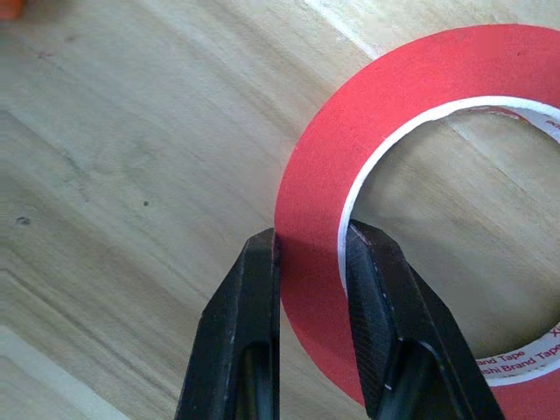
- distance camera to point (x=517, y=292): 0.106 m
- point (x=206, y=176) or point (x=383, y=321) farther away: point (x=206, y=176)
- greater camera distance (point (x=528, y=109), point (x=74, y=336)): point (x=74, y=336)
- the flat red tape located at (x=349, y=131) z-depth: 0.090 m
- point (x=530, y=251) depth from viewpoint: 0.105 m
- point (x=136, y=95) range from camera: 0.104 m
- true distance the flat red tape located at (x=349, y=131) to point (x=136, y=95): 0.065 m
